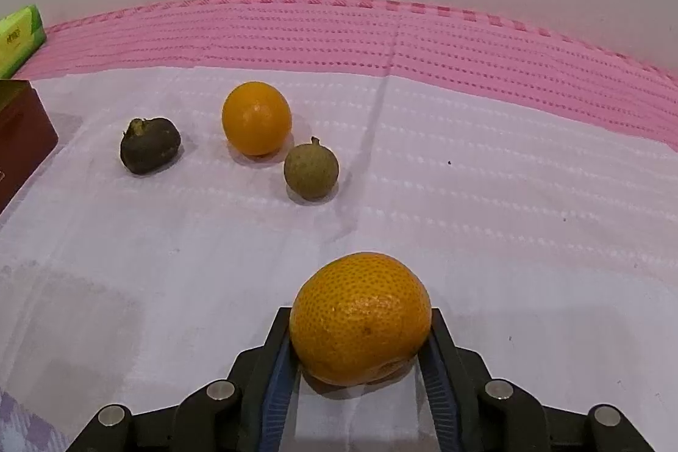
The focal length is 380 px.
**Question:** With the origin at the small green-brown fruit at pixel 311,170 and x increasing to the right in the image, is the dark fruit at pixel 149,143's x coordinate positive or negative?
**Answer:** negative

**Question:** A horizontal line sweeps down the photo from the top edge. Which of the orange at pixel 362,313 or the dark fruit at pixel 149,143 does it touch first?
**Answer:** the dark fruit

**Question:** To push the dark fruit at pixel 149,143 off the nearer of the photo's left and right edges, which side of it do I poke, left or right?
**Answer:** right

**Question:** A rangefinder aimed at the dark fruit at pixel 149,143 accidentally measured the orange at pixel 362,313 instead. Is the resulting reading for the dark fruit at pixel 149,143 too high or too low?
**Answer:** too low

